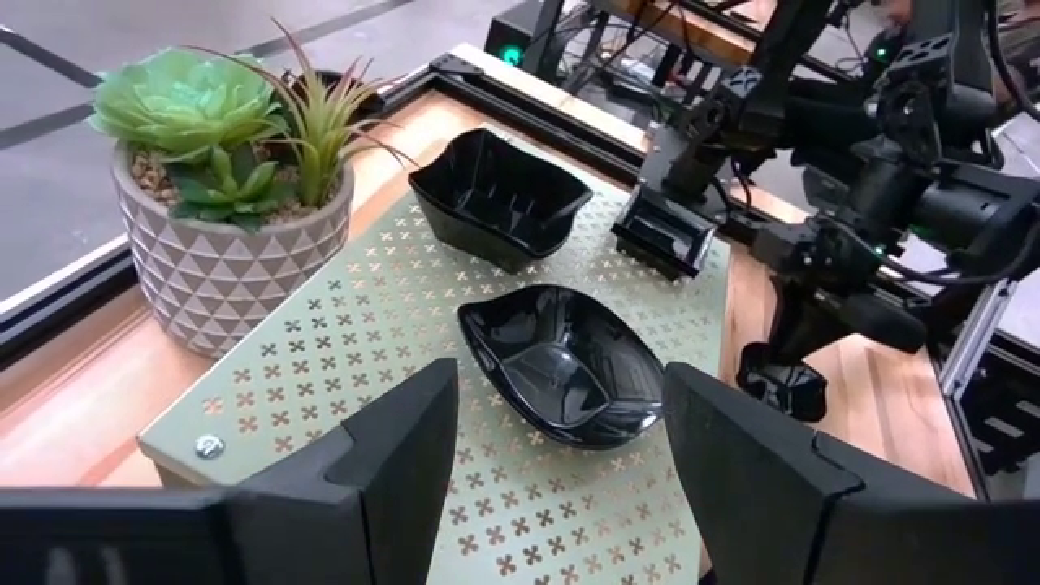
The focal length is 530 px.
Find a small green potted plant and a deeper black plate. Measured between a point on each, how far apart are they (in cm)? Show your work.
Small green potted plant: pixel (236, 212), depth ≈ 28.3 cm
Deeper black plate: pixel (572, 368), depth ≈ 24.1 cm
Gap in the image plane ≈ 19.5 cm
Depth gap = 28.3 - 24.1 = 4.2 cm
Distance = √(gap in the image plane² + depth gap²) = √(19.5² + 4.2²) = 19.9 cm
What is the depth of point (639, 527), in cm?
22.4
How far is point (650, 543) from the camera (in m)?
0.220
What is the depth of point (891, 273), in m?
0.721
